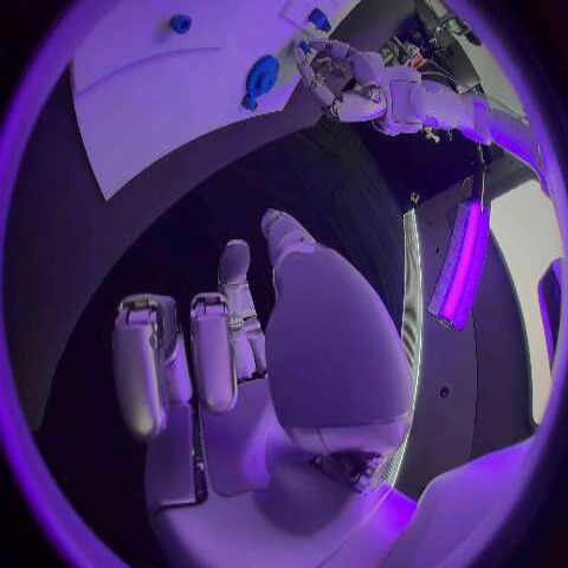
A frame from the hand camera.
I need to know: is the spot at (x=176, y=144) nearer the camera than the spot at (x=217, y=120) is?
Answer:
yes
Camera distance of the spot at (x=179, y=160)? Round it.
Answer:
0.18 m
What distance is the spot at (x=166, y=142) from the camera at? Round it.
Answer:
0.13 m
